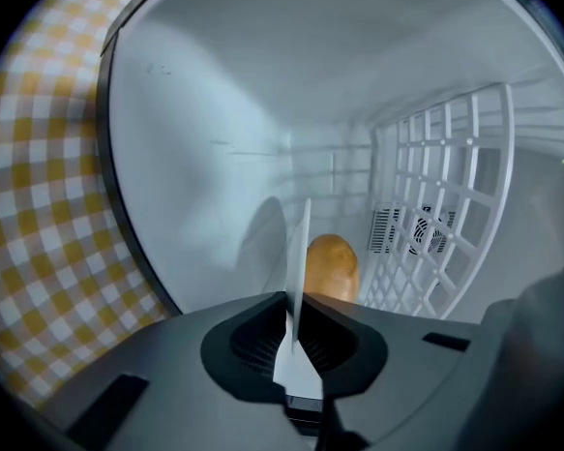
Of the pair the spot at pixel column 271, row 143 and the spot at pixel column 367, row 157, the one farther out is the spot at pixel column 367, row 157.
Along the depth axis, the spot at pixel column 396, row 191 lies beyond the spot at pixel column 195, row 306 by 11.1 centimeters.
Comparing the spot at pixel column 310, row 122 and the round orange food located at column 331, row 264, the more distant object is the spot at pixel column 310, row 122.
